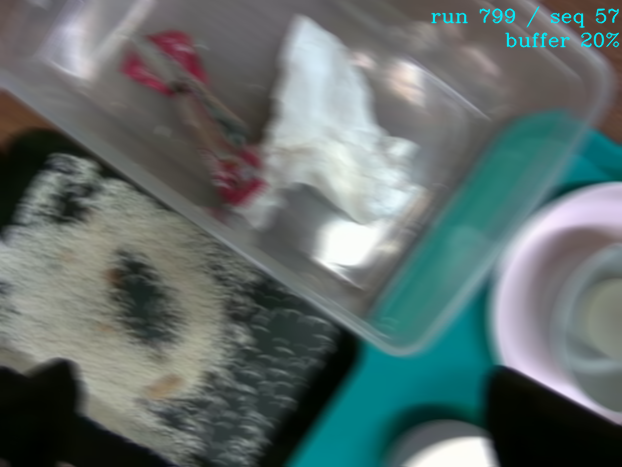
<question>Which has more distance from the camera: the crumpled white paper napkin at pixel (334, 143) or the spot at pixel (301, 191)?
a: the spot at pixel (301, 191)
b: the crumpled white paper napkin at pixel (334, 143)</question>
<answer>a</answer>
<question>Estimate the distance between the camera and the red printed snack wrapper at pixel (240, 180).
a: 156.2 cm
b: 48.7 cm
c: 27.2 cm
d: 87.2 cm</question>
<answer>c</answer>
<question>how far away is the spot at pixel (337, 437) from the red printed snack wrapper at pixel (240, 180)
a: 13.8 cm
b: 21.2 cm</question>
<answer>b</answer>
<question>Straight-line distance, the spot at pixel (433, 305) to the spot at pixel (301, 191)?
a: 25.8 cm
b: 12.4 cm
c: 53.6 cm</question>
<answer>b</answer>
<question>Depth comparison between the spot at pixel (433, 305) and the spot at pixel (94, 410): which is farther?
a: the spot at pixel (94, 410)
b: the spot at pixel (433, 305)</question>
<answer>a</answer>
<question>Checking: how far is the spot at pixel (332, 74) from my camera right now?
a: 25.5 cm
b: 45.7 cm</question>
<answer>a</answer>
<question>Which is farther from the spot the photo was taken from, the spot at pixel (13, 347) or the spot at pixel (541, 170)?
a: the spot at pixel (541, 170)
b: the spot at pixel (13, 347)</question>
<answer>b</answer>
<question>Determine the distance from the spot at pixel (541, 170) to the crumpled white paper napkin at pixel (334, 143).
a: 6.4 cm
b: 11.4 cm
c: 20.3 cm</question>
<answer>b</answer>
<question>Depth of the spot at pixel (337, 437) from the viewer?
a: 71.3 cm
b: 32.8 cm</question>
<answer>b</answer>
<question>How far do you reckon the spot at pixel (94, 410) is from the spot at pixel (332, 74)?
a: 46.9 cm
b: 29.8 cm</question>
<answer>b</answer>
